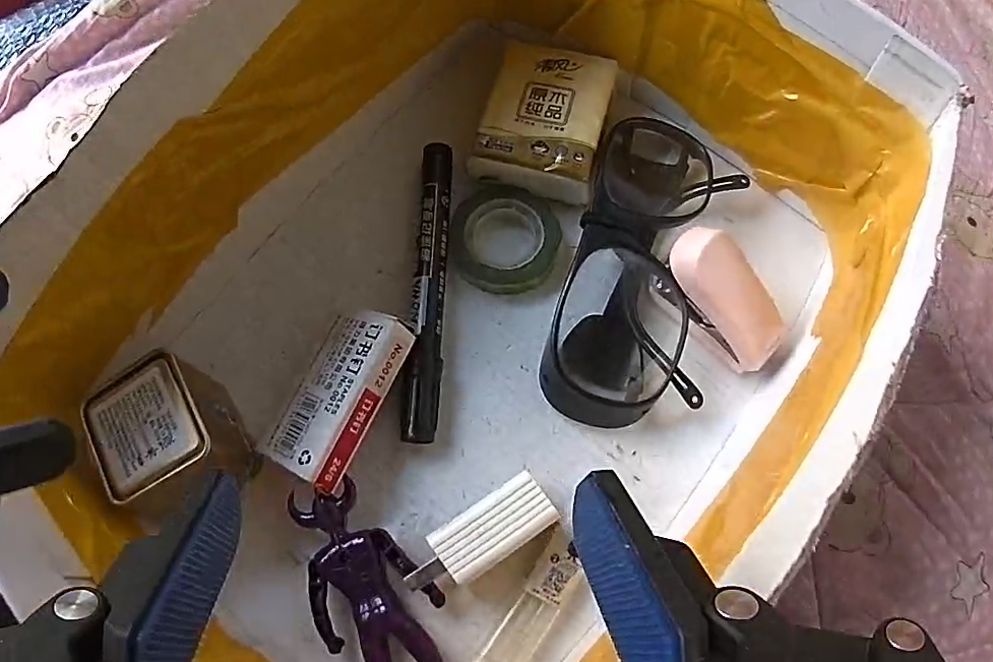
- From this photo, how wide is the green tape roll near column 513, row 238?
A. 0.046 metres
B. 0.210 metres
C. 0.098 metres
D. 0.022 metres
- A
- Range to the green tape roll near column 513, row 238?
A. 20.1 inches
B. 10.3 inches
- B
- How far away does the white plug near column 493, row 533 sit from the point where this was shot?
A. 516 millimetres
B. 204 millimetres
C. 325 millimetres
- B
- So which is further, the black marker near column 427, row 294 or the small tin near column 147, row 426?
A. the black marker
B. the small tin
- A
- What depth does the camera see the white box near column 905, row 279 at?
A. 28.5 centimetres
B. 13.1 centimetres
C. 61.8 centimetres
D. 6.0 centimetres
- B
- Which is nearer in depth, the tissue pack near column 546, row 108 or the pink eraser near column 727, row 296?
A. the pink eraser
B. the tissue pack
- A
